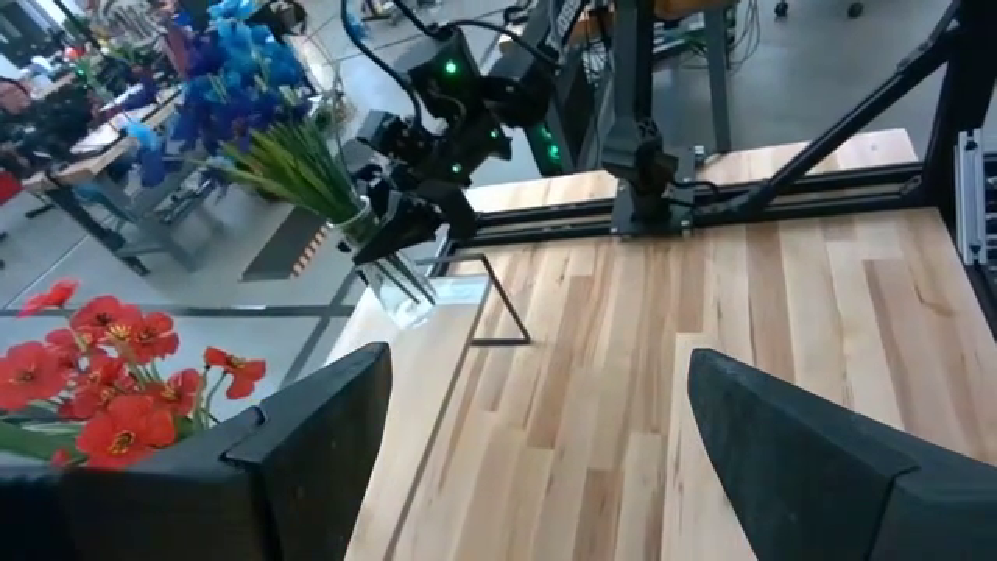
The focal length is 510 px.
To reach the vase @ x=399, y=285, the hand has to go left.
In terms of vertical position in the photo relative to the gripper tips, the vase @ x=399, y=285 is further up.
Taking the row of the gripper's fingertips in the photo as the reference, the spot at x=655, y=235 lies above it.
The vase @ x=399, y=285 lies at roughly 54cm from the camera.
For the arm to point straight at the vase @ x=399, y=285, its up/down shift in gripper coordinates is 13cm down.
